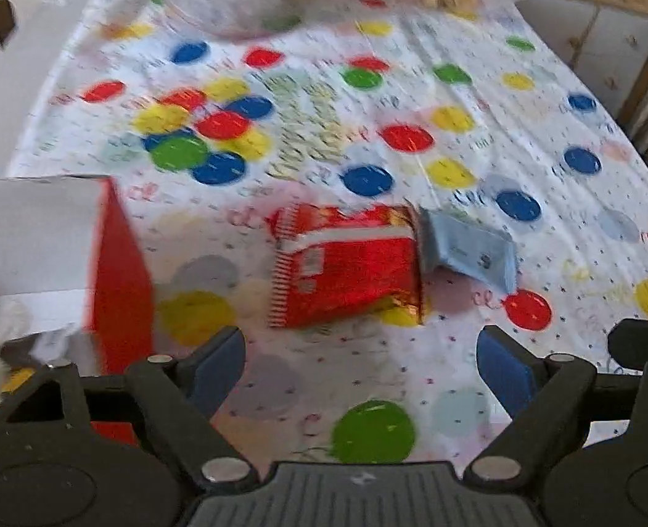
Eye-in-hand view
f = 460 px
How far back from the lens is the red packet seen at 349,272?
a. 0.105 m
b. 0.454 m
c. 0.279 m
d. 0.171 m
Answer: c
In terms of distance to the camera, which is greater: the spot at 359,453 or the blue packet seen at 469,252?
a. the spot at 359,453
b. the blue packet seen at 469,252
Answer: b
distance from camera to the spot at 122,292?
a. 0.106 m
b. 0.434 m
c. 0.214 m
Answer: c
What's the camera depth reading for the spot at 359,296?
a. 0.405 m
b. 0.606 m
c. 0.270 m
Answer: c
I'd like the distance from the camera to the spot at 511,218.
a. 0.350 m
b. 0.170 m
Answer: a
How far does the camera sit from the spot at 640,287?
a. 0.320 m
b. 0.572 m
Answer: a
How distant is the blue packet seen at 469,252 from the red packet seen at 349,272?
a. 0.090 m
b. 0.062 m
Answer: a
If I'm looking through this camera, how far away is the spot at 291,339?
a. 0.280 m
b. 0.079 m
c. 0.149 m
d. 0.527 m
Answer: a
